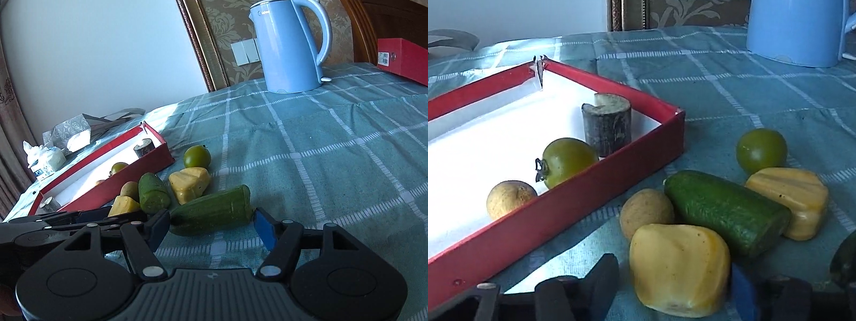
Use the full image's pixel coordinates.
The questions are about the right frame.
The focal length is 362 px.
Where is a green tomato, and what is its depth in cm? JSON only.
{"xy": [568, 160], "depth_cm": 19.4}
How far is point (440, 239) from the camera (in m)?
0.172
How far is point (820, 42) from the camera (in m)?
0.458
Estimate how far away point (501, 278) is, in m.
0.158
